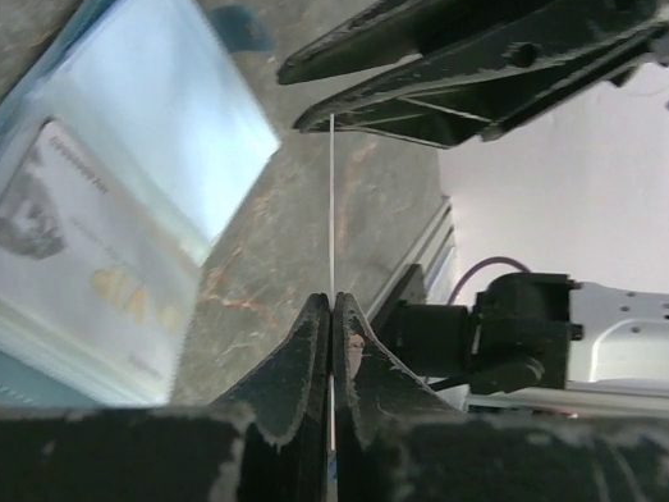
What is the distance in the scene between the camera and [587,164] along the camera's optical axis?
66.5cm

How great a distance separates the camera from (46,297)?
6.05 inches

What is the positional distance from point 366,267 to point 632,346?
0.656 ft

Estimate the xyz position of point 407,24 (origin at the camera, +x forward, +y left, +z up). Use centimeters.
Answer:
(20.4, -2.7, 8.4)

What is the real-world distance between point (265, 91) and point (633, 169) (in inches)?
20.75

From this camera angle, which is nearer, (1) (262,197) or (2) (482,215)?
(1) (262,197)

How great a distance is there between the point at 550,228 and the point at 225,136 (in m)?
0.574

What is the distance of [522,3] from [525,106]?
0.135ft

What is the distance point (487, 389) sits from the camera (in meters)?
0.427

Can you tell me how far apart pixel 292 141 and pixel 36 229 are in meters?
0.192

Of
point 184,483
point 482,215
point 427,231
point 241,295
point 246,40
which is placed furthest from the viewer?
point 482,215

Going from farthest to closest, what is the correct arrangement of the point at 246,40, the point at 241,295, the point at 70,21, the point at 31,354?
the point at 241,295 → the point at 246,40 → the point at 70,21 → the point at 31,354

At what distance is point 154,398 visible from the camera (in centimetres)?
19.4

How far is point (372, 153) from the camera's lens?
46.2 cm

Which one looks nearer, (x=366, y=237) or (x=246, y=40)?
(x=246, y=40)

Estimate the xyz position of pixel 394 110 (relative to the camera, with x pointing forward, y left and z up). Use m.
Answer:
(0.217, -0.024, 0.055)

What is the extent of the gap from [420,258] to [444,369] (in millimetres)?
172

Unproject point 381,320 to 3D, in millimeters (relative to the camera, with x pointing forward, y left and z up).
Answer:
(462, -39, -58)

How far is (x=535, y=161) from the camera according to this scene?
2.252 ft

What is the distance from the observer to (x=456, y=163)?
0.723 m

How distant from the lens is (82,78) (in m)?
0.176

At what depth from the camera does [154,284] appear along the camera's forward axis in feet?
0.648
